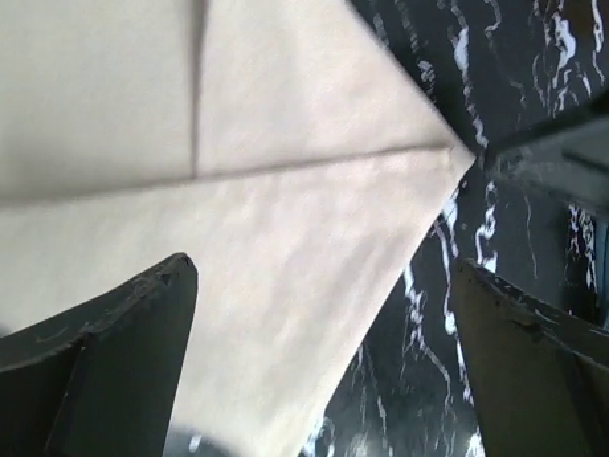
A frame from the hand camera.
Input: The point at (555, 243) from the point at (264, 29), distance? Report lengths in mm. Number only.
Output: 300
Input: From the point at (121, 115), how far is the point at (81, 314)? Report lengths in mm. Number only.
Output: 151
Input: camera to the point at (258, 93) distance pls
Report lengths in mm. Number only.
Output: 260
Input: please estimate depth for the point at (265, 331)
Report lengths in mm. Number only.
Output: 274
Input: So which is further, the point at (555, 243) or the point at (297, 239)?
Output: point at (555, 243)
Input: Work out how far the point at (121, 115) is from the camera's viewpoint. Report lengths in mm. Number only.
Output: 230
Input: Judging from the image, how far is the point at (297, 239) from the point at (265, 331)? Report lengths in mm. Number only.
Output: 51
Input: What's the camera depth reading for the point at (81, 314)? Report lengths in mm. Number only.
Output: 100
